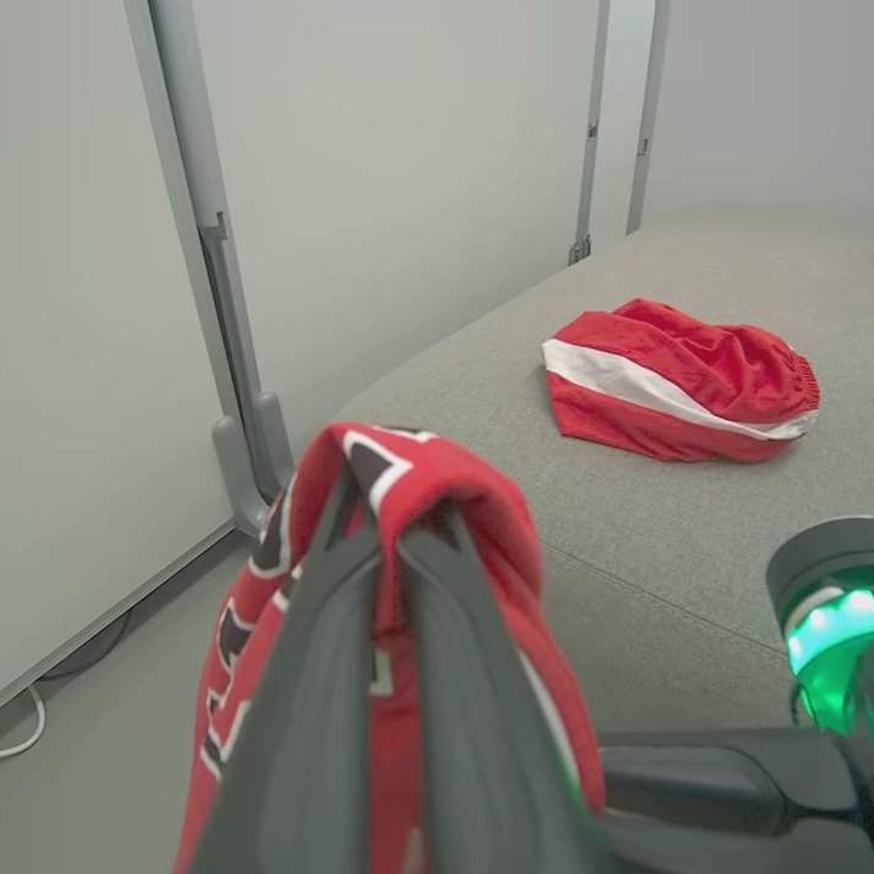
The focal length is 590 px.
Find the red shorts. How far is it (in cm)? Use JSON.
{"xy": [676, 382], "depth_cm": 46.5}
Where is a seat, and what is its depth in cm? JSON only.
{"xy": [847, 317], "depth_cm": 66.7}
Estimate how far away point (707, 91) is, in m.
1.206
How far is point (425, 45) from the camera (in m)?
0.896
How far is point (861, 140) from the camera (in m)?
1.062
